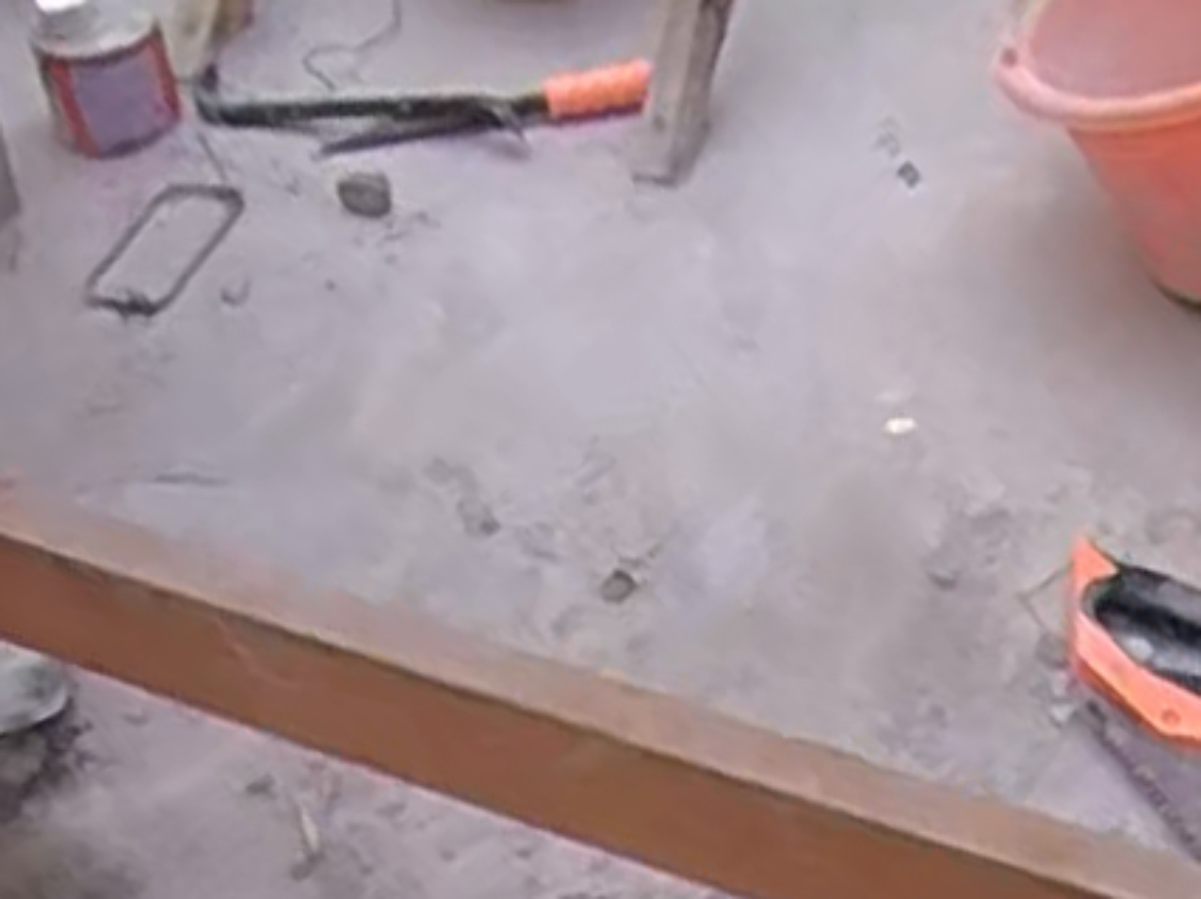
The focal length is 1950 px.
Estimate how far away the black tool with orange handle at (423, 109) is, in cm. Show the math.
Edge pixels: (209, 126), (647, 95)
Physical size ≈ 34.6 cm
Size in pixels = √((647 - 209)² + (126 - 95)²) = 439 px
Distance = focal length × physical size / size in pixels = 1950 × 34.6 / 439 = 153.7 cm
